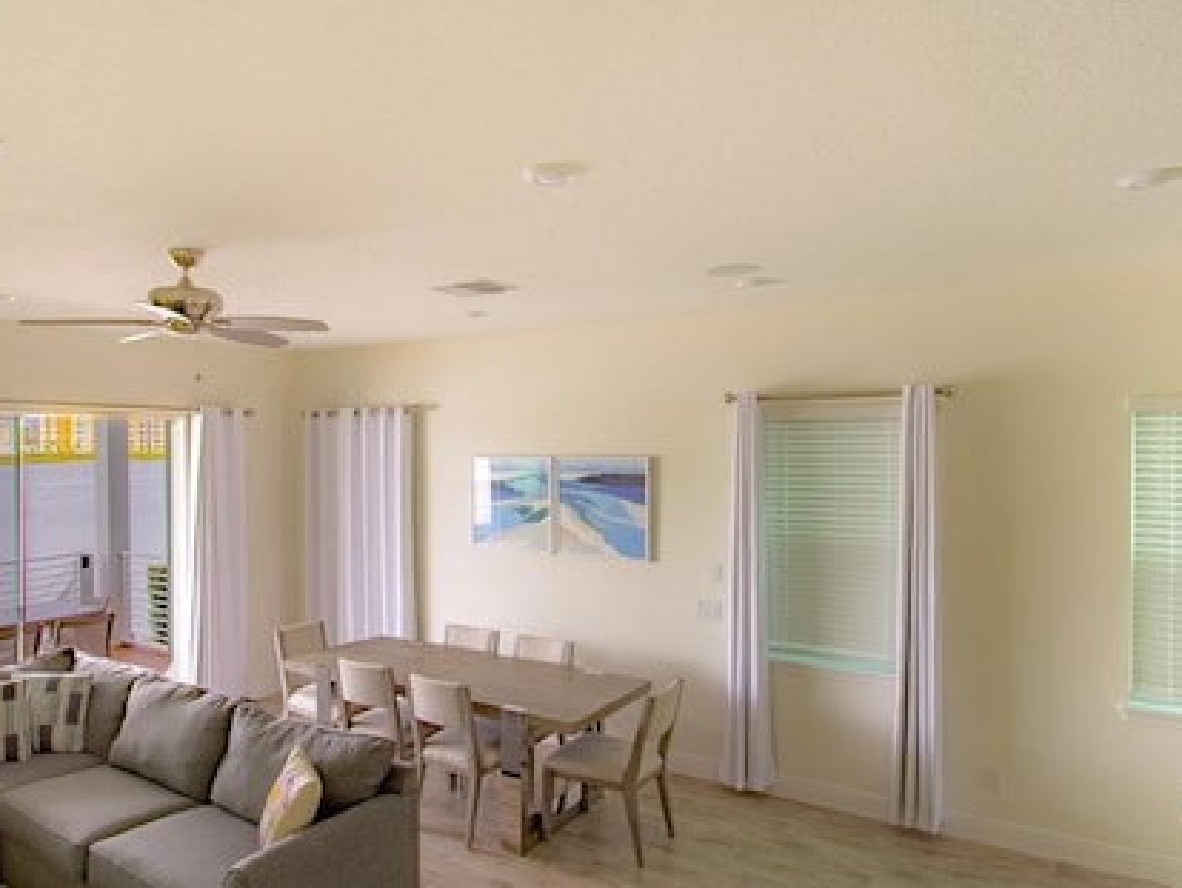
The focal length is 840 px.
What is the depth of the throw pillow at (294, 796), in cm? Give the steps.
Edge pixels: (302, 745), (264, 848)
True size ≈ 39.4 cm
Size in pixels = √((302 − 264)² + (848 − 745)²) = 110 px
Distance from the camera = focal length × true size ÷ size in pixels = 840 × 39.4 ÷ 110 = 300.9 cm
